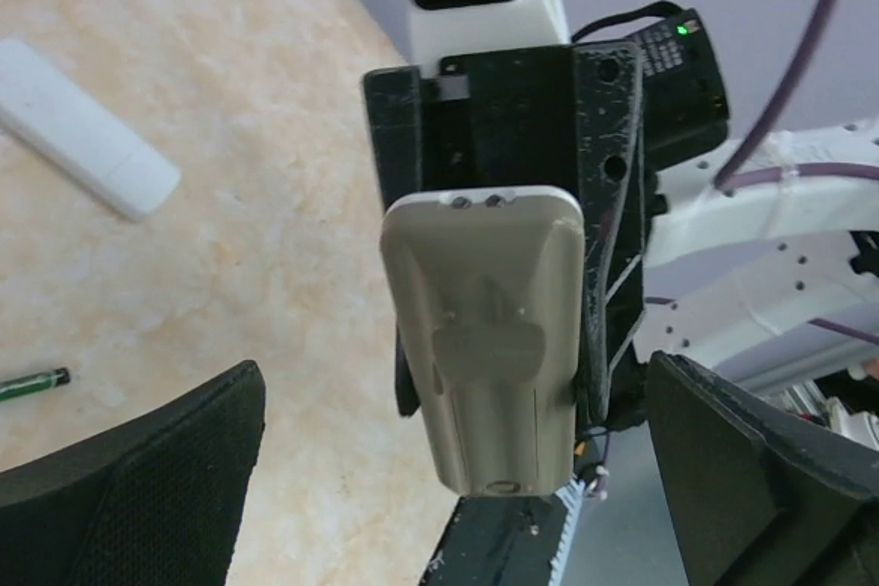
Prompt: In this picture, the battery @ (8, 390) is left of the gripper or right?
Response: left

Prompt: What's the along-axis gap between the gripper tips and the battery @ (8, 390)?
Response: 0.090m

